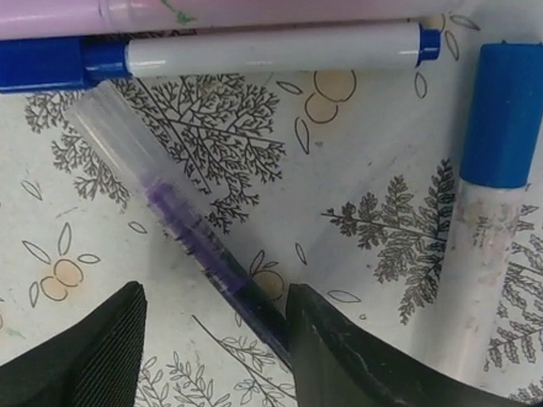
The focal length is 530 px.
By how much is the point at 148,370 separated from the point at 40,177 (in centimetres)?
7.0

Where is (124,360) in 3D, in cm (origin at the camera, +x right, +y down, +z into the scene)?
(-3.2, 3.4, 11.1)

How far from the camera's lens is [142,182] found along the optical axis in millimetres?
139

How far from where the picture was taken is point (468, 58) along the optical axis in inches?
5.16

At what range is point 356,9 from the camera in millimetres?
121

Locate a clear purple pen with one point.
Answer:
(179, 215)

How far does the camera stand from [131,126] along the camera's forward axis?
0.14 m

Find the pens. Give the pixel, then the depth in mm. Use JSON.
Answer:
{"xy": [260, 49], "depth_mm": 126}

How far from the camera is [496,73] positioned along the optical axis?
12.1cm

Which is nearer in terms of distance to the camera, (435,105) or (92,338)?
(92,338)

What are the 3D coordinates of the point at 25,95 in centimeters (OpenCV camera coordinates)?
(-6.7, -3.0, 14.0)

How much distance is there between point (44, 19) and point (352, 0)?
69 millimetres

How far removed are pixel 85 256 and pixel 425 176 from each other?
9.9 centimetres

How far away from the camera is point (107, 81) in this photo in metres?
0.14

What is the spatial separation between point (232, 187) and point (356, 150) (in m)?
0.03

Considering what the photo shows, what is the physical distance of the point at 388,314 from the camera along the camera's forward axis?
0.507ft

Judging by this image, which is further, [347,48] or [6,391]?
[347,48]

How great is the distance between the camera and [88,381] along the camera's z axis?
3.23 inches

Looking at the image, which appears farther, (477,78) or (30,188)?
(30,188)
